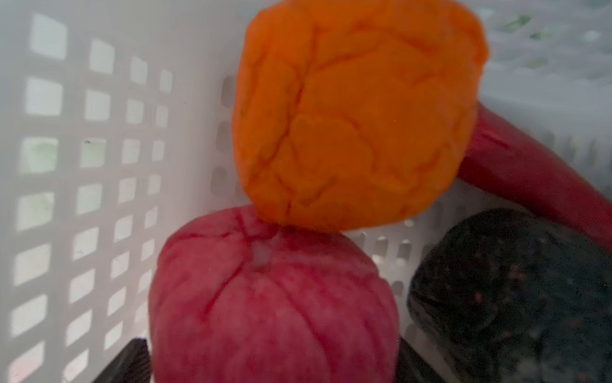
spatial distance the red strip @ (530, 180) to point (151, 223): 12.6 centimetres
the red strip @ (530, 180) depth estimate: 11.7 centimetres
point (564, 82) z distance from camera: 12.2 centimetres
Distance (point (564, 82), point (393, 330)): 10.6 centimetres
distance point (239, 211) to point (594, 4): 9.9 centimetres
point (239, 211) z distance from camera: 8.3 centimetres
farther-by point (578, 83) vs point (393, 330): 4.6 centimetres
